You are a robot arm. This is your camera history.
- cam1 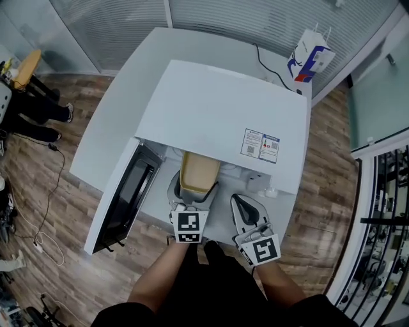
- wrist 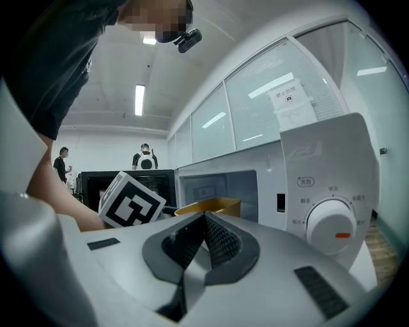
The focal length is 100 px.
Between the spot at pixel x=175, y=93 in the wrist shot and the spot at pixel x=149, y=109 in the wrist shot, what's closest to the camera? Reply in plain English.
Between the spot at pixel x=175, y=93 in the wrist shot and the spot at pixel x=149, y=109 in the wrist shot, the one more in the foreground is the spot at pixel x=175, y=93 in the wrist shot.
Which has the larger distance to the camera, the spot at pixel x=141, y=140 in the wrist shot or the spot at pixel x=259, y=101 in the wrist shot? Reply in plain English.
Of the spot at pixel x=141, y=140 in the wrist shot and the spot at pixel x=259, y=101 in the wrist shot, the one sitting further away is the spot at pixel x=141, y=140 in the wrist shot.
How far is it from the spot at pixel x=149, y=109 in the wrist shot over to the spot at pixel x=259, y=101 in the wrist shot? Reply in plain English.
The actual distance between the spot at pixel x=149, y=109 in the wrist shot and the spot at pixel x=259, y=101 in the wrist shot is close to 3.71 metres.
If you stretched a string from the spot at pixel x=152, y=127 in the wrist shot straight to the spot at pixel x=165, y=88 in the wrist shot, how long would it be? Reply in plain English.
The spot at pixel x=152, y=127 in the wrist shot and the spot at pixel x=165, y=88 in the wrist shot sit about 1.63 metres from each other.
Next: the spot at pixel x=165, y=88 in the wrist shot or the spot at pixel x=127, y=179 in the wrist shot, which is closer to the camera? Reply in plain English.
Between the spot at pixel x=165, y=88 in the wrist shot and the spot at pixel x=127, y=179 in the wrist shot, the one more in the foreground is the spot at pixel x=127, y=179 in the wrist shot.
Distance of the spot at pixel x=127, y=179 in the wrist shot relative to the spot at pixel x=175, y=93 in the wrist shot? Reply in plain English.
The Euclidean distance from the spot at pixel x=175, y=93 in the wrist shot to the spot at pixel x=127, y=179 in the wrist shot measures 3.46 metres.
